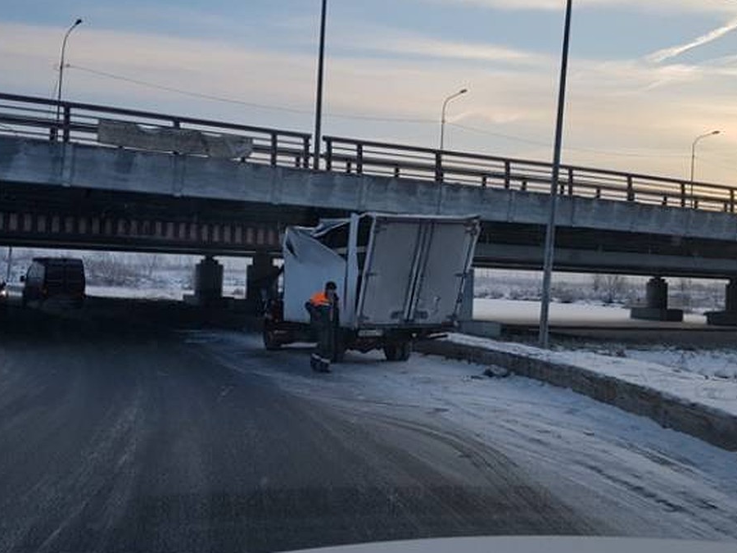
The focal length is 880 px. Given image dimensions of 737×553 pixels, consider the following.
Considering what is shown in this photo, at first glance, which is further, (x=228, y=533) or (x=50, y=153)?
(x=50, y=153)

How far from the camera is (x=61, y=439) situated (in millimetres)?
9626

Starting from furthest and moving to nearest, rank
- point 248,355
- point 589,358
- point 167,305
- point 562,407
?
point 167,305, point 248,355, point 589,358, point 562,407

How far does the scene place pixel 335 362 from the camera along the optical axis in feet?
63.4

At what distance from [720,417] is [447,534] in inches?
195

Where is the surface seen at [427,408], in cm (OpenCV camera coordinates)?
(85, 191, 1283)

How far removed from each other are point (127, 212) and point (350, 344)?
15065 mm

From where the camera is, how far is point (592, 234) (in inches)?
1468

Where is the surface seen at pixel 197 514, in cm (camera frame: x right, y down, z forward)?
(-128, 178, 660)

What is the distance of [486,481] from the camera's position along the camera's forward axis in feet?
26.3

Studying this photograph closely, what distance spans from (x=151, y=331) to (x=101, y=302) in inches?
867

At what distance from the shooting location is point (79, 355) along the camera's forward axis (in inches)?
784

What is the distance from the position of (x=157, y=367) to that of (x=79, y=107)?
986 centimetres

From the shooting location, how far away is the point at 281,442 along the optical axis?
9726 mm

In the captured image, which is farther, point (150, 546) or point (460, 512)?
point (460, 512)

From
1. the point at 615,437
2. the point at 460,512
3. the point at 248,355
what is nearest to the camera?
the point at 460,512

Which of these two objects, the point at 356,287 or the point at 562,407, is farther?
the point at 356,287

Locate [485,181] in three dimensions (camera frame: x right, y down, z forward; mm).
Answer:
(4267, -3479, 32512)

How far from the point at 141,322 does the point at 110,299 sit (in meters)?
22.8

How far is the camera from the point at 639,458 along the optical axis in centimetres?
941

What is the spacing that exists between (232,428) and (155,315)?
2832cm

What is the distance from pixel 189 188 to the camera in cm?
2516

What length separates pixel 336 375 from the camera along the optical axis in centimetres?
1705
